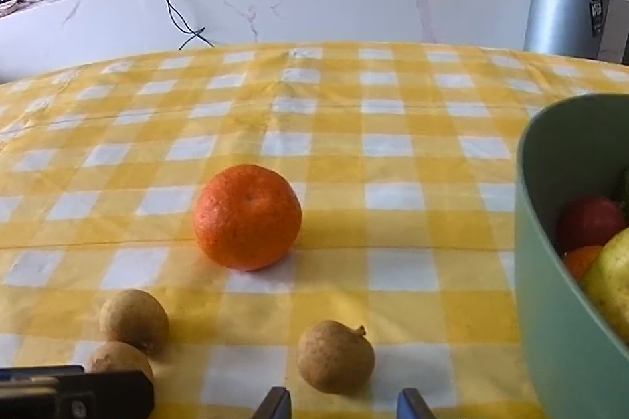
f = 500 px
Question: Looking at the picture, what's the actual width of the orange @ (246, 213)?
A: 11.3 centimeters
B: 7.2 centimeters
C: 4.6 centimeters
Answer: C

